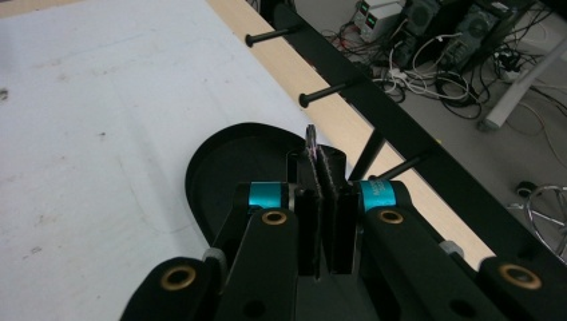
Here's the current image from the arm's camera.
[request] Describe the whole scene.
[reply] A black two-fingered gripper with teal bands reaches over a black tray with a rounded end, which sits on a marked white surface with a wooden edge. A black rail with protruding black pegs runs alongside. Beyond it, cables and electronic equipment are on a grey floor.
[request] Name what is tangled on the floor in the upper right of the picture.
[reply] Cables
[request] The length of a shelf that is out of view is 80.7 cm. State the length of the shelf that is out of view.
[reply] The shelf is 80.7 cm long.
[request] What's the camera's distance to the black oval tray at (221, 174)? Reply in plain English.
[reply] Estimated at 350 mm.
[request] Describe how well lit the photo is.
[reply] The scene is fairly evenly lit, though the black parts look quite dark.
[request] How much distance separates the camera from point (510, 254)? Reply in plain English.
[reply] About 144 mm.
